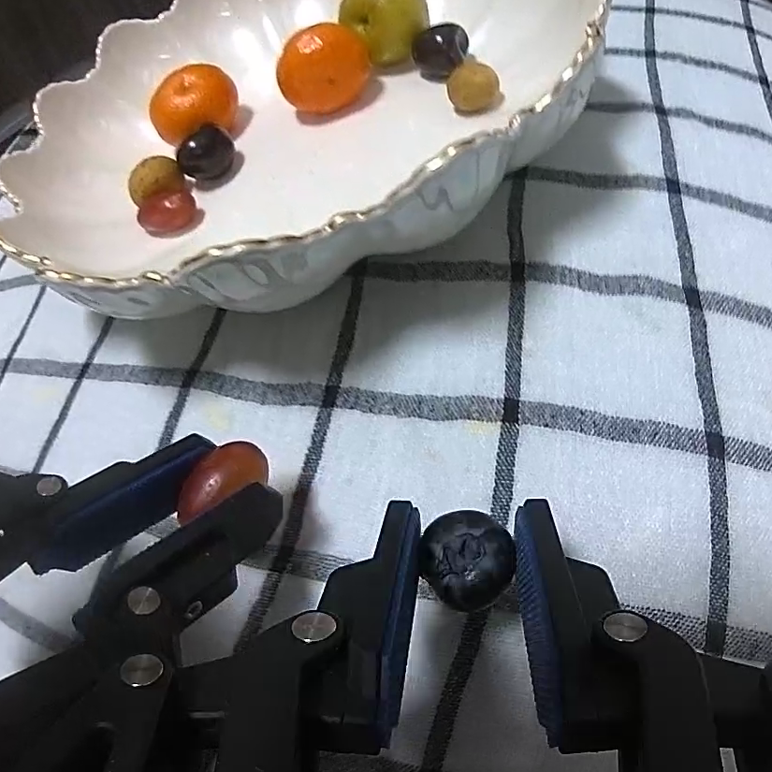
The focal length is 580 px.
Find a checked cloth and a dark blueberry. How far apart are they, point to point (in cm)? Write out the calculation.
Checked cloth: pixel (693, 331), depth ≈ 17.2 cm
Dark blueberry: pixel (465, 551), depth ≈ 11.5 cm
Offset in the image plane ≈ 8.7 cm
Depth offset = 17.2 − 11.5 = 5.7 cm
Straight-line distance = √(offset in the image plane² + depth offset²) = √(8.7² + 5.7²) = 10.4 cm
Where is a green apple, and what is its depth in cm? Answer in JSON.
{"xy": [382, 10], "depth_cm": 23.8}
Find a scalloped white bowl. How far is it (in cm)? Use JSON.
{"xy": [304, 239], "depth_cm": 13.7}
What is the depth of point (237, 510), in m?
0.12
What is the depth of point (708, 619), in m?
0.13
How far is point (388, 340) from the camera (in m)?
0.19
